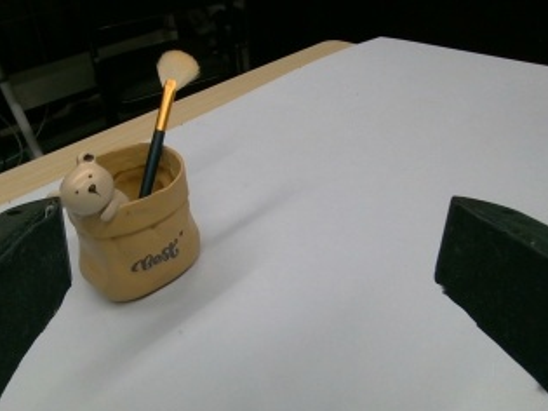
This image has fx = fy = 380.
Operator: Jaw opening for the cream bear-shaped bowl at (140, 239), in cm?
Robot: I'd say 6.7 cm.
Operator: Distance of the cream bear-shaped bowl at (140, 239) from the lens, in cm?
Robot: It's roughly 22.2 cm from the lens.
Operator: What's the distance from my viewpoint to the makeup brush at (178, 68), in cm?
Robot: 26.3 cm.
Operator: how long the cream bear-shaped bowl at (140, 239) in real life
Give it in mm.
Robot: About 98 mm.
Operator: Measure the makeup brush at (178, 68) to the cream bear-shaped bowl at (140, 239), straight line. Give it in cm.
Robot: They're about 12.4 cm apart.
